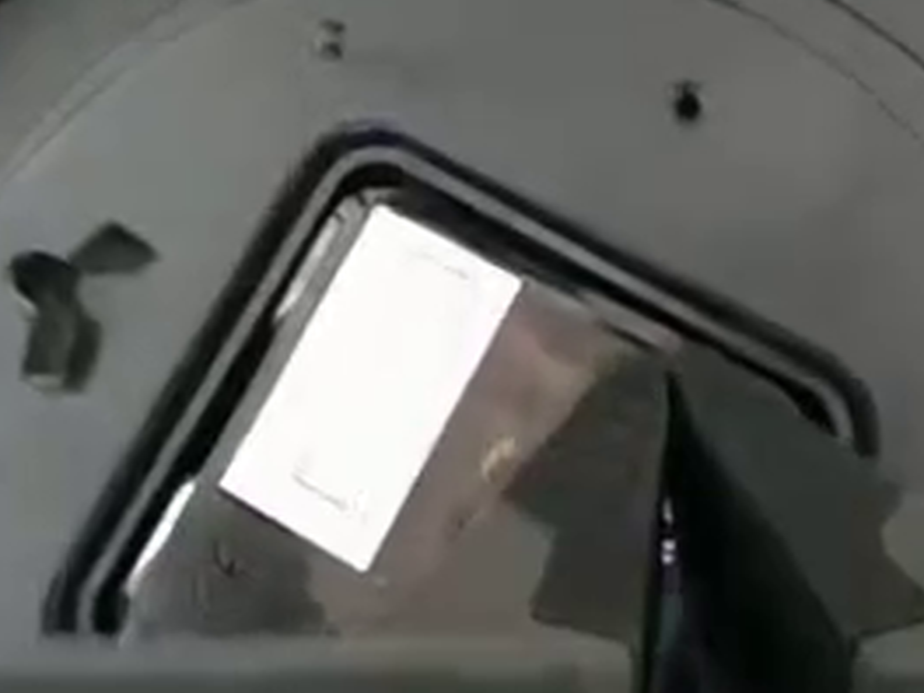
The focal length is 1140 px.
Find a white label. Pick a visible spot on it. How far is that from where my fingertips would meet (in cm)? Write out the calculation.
Where the fingertips would meet: at (683, 421), depth ≈ 10.9 cm
White label: at (369, 404), depth ≈ 12.5 cm
Forward = object depth - fingertip depth = 12.5 - 10.9 = 1.6 cm
Right of the fingertips ≈ -3.3 cm
Down from the fingertips ≈ 0.1 cm
Straight-line distance = sqrt(forward^2 + right^2 + down^2) = sqrt(1.6^2 + (-3.3)^2 + 0.1^2) = 3.7 cm
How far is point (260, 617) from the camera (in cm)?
12.2
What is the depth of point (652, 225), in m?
0.129
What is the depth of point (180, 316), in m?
0.131
